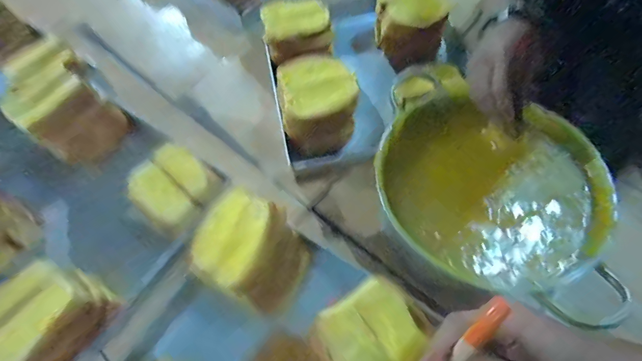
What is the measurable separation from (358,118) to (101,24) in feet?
2.369

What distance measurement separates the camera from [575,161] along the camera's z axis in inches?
19.18

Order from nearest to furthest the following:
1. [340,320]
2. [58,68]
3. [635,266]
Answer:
[340,320] → [635,266] → [58,68]

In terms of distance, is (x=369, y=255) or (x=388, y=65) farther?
(x=388, y=65)

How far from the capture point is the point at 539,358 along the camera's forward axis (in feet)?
0.827

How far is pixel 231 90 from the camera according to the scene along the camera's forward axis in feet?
2.712

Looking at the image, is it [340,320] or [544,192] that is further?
[544,192]

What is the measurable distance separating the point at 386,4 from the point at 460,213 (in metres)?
0.481

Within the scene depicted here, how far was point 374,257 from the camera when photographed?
613 mm

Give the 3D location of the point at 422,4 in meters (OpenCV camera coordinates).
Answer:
(0.201, -0.347, 0.698)

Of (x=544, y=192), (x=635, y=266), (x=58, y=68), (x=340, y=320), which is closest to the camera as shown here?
(x=340, y=320)

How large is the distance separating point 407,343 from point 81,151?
0.686m

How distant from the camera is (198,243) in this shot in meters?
0.508

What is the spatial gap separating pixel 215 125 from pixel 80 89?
25.4 centimetres

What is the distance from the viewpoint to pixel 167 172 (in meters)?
0.611

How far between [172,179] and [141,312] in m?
0.243

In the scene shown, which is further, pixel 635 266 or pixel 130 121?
pixel 130 121

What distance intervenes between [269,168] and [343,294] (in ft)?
0.933

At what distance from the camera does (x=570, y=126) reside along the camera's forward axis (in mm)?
492

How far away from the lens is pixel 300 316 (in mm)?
564

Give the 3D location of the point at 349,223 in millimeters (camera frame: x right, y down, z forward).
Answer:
(51, 78, 641)

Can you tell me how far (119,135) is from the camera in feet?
2.407

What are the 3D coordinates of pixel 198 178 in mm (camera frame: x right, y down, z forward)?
(-207, -3, 598)
